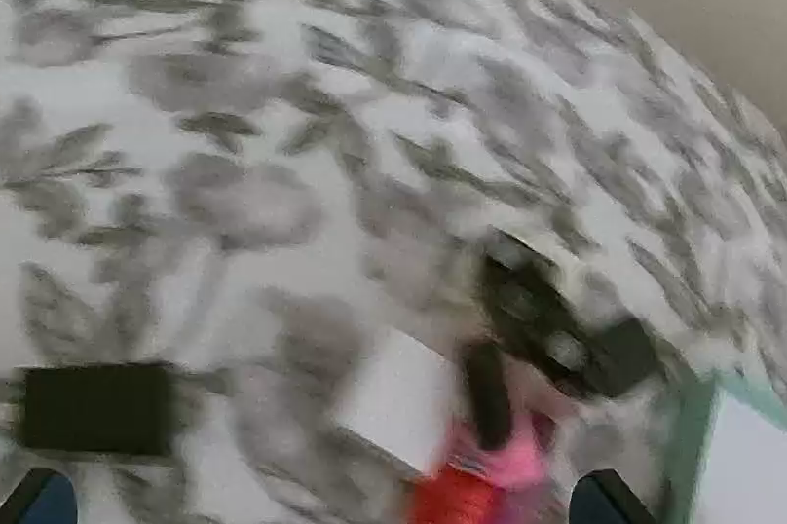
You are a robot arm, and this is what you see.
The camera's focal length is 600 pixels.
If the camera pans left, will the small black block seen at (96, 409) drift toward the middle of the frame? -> yes
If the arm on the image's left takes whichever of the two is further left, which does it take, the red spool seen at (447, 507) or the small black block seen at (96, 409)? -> the small black block
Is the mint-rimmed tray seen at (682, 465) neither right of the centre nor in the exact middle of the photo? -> no
